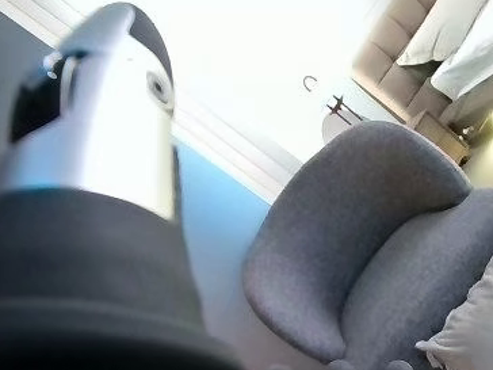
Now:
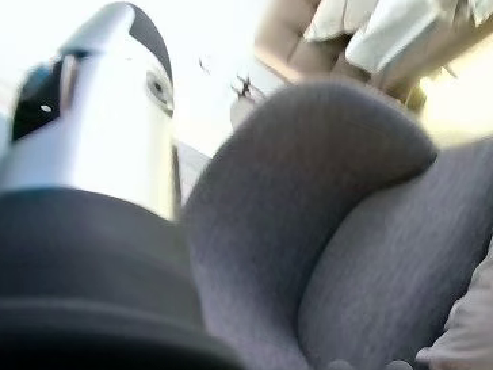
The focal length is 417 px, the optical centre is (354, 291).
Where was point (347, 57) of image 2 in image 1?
[432, 83]
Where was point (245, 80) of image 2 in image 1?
[339, 99]
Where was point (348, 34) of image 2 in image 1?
[436, 63]
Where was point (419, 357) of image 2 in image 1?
[417, 346]
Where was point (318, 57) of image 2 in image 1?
[407, 80]
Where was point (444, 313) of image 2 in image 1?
[443, 318]
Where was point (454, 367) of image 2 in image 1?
[443, 359]
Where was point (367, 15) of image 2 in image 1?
[454, 49]
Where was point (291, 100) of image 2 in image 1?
[364, 136]
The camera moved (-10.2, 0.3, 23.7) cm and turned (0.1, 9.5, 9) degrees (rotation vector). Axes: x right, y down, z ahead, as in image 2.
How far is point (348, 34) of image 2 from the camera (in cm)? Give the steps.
Same point in image 1: (436, 63)
Lens distortion: too large to triangulate
Depth by eye ≈ 207.4 cm
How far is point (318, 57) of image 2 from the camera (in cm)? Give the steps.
Same point in image 1: (407, 80)
Lens distortion: small
With the camera's turn undone = (407, 80) rotated by (-0.1, -9.5, -9) degrees = (304, 81)
Shift in y = 81 - 57 = 24 px
Pixels from centre = 81 - 291 = -210 px
Depth = (focal length · move down - pixels from centre · move ahead) / shift = (417 · 0.3 - (-210) · 23.7) / 24 = (125.1 - (-4977)) / 24 = 5102.1 / 24 = 212.6 cm
